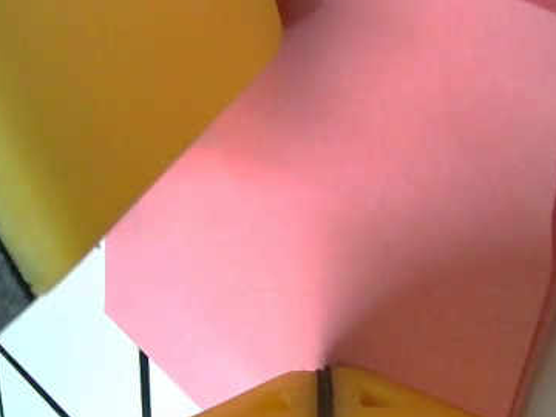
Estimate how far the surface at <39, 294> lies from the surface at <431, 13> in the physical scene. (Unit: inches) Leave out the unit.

2.0

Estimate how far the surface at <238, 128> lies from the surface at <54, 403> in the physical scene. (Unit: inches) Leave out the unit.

5.2

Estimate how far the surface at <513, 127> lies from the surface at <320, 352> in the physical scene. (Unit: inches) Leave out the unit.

1.9

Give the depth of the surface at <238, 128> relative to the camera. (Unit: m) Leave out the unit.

0.097

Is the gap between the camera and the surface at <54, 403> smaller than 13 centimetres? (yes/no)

No

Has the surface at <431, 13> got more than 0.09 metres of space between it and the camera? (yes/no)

No

